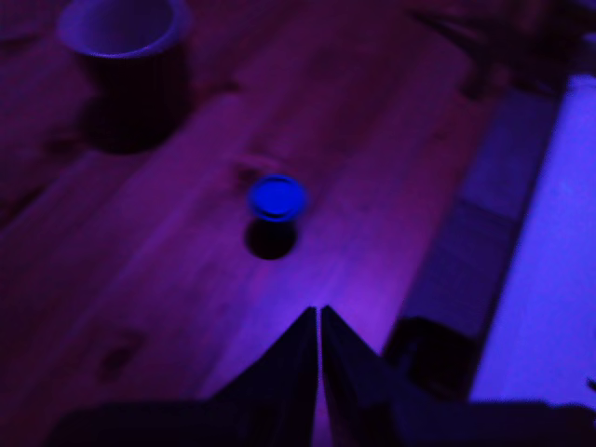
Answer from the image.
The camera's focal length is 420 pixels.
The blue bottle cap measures 37 millimetres across.
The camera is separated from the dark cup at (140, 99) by 310 millimetres.
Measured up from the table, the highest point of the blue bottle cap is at 40 millimetres.
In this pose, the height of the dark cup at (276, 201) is 40 millimetres.
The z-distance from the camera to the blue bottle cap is 277 millimetres.
